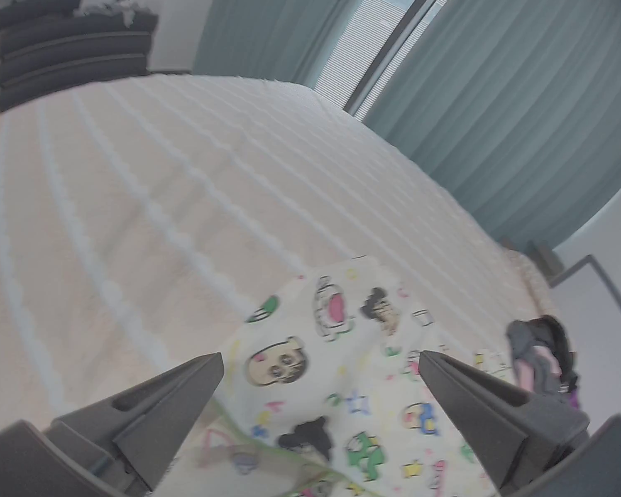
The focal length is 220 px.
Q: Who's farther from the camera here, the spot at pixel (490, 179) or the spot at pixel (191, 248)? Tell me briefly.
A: The spot at pixel (490, 179) lies farther out.
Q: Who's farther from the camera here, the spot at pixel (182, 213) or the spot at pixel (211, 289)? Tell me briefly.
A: The spot at pixel (182, 213) lies farther out.
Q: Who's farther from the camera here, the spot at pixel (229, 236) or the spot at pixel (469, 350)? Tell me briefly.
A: The spot at pixel (469, 350) lies farther out.
